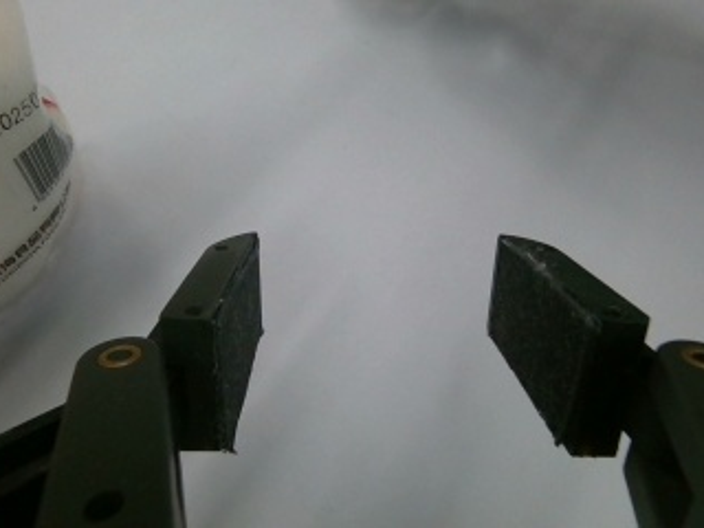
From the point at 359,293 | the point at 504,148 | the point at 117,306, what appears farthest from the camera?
the point at 504,148

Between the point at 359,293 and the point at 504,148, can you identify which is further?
the point at 504,148

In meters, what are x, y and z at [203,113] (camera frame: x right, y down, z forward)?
(-0.064, -0.064, 0.201)

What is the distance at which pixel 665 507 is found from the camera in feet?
0.212

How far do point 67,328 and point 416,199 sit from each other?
14.4cm

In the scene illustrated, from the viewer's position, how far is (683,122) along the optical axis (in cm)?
28.2

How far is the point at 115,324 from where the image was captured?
156mm

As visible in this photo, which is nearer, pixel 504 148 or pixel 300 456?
pixel 300 456

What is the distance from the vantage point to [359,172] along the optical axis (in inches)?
8.23

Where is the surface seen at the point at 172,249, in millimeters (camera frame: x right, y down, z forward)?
(-66, -5, 173)

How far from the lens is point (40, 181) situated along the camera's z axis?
0.127 m

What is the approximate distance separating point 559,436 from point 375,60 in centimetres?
20.8

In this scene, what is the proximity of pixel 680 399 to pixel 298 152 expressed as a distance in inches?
6.67

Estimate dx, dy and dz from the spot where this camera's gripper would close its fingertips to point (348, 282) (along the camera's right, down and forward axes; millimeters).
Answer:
(-6, 5, 74)

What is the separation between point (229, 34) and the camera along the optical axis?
22.3 cm

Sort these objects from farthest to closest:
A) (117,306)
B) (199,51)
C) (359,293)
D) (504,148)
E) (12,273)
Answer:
1. (504,148)
2. (199,51)
3. (359,293)
4. (117,306)
5. (12,273)

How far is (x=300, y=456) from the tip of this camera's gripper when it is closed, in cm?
7.8

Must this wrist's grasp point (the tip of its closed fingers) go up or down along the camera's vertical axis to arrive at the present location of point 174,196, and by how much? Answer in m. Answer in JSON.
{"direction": "up", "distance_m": 0.028}

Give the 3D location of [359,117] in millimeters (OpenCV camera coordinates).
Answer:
(3, -68, 222)

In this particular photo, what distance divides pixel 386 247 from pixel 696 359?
0.436 ft

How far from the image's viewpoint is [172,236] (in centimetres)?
17.5

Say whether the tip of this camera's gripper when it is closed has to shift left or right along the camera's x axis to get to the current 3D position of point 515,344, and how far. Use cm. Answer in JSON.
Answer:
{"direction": "right", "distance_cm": 2.8}

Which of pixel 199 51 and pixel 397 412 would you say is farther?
pixel 199 51

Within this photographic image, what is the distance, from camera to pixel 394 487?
159mm

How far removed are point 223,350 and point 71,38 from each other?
7.64 inches

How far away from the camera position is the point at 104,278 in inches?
6.37

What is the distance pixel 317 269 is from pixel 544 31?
21.5 centimetres
